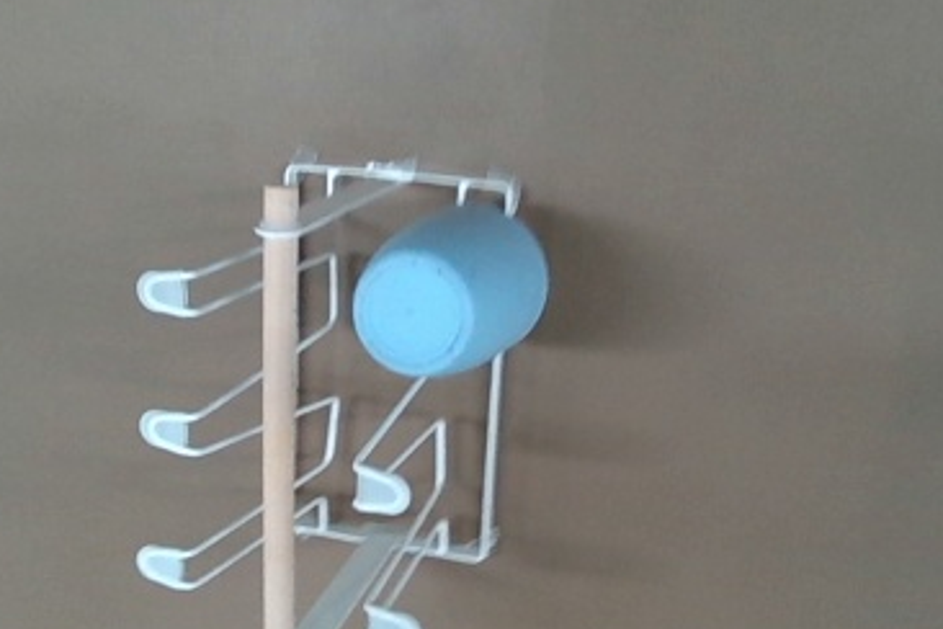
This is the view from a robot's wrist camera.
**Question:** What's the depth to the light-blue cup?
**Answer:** 0.406 m.

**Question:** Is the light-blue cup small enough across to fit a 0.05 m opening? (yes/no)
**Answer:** No.

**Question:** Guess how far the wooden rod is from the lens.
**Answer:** 0.436 m.

